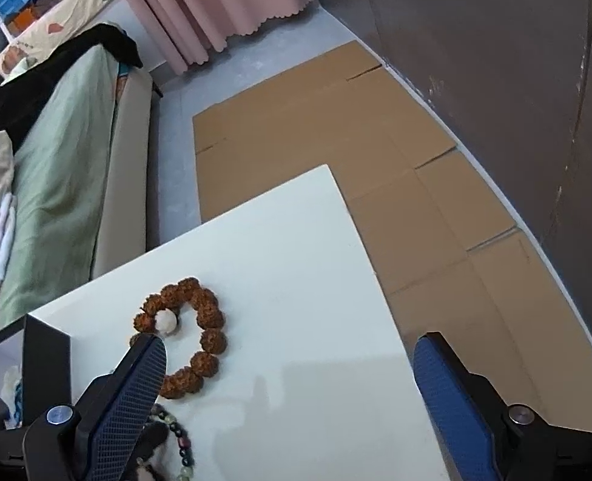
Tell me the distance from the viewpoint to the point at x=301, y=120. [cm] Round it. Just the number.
107
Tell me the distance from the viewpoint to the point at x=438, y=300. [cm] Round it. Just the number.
65
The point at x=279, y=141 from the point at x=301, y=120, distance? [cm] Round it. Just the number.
9
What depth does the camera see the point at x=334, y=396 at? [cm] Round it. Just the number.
21
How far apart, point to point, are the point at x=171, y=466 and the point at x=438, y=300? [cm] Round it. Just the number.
56
